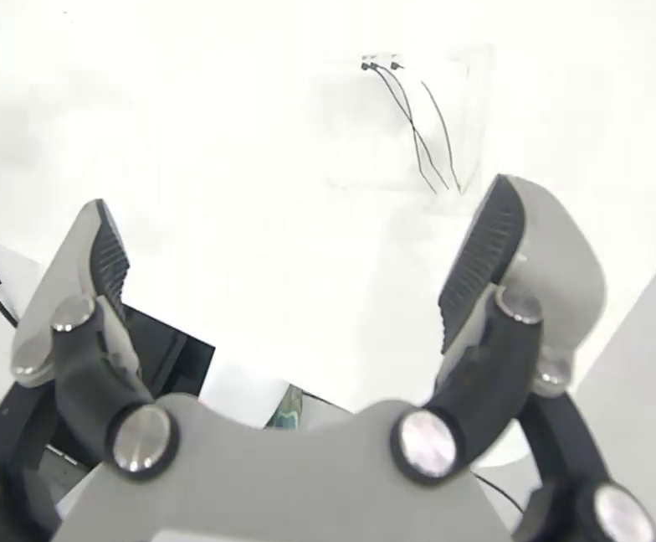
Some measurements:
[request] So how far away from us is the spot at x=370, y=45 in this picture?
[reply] It's about 21.4 cm away.
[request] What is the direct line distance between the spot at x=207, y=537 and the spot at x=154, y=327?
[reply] Roughly 81.6 cm in a straight line.
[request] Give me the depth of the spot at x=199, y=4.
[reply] Around 21.5 cm.
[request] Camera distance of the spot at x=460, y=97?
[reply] The spot at x=460, y=97 sits about 22.2 cm away.
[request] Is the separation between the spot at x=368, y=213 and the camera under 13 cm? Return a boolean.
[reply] False
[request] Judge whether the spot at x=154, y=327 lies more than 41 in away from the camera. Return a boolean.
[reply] False
